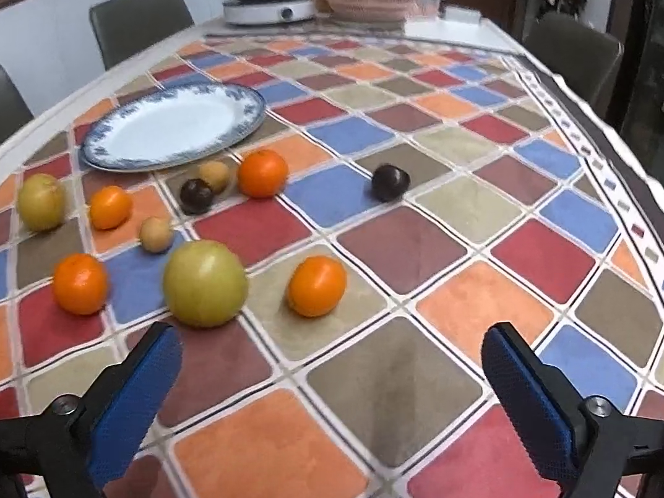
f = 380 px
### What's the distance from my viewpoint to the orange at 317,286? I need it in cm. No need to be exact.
Around 20 cm

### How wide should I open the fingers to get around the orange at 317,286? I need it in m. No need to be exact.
Around 0.03 m

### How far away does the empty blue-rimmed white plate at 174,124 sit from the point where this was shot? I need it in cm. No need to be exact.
Around 40 cm

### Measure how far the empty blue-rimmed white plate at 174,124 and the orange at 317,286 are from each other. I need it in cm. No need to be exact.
Around 30 cm

